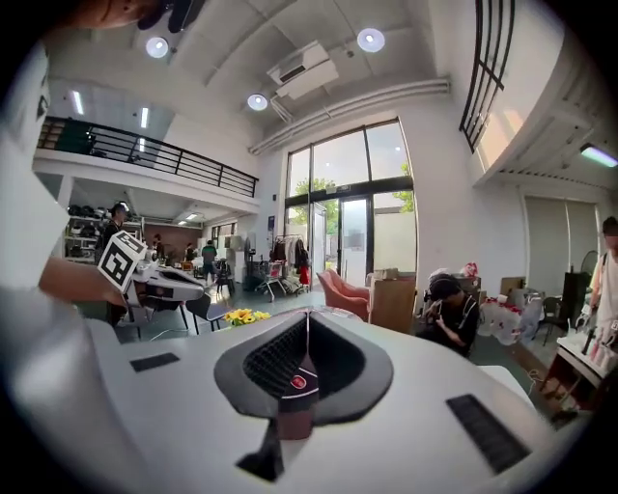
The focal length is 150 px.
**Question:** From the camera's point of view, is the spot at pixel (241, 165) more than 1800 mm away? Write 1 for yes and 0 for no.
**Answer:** 1

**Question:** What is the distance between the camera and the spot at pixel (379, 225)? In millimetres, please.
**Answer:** 2965

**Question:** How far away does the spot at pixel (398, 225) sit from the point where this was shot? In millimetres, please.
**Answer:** 2733

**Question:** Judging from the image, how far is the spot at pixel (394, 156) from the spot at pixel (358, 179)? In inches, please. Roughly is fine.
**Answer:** 39

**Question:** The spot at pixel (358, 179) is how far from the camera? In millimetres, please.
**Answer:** 3238

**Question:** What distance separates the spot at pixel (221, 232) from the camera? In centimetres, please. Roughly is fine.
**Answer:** 568

